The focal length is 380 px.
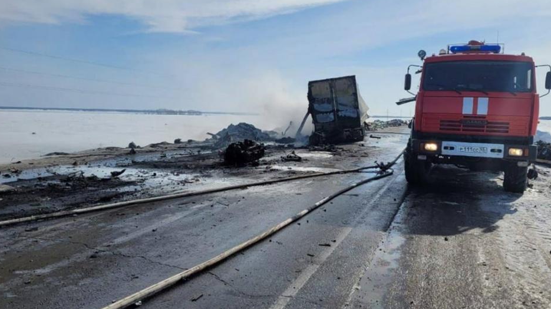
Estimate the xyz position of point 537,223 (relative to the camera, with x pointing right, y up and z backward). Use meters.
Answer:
(4.09, -1.08, -5.86)

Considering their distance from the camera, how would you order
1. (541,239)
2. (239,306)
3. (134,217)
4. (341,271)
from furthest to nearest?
(134,217)
(541,239)
(341,271)
(239,306)

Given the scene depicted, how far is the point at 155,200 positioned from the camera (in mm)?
7158

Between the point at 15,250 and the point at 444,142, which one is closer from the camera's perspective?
the point at 15,250

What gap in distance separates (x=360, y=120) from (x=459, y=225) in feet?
52.1

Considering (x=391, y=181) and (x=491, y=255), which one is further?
(x=391, y=181)

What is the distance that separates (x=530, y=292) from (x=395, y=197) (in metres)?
4.09

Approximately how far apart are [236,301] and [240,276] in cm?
51

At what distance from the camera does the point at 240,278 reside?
378 cm

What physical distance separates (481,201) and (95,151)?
17.6 metres

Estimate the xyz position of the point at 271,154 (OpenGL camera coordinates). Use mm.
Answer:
(-179, 11, -16297)

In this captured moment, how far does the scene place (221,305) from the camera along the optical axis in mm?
3219

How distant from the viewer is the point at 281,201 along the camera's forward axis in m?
7.27

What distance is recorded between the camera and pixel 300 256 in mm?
4372

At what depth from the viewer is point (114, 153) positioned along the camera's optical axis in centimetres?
1757

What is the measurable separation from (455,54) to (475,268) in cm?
554

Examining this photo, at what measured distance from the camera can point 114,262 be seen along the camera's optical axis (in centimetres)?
420

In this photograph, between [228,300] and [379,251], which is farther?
[379,251]

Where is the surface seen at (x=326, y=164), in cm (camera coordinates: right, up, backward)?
(175, -35, -1282)

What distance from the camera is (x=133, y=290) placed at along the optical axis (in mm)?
3503

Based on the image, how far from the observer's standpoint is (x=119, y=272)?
3927mm

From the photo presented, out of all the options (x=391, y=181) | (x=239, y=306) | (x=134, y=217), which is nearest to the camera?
(x=239, y=306)

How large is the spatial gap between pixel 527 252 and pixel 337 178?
18.6 ft
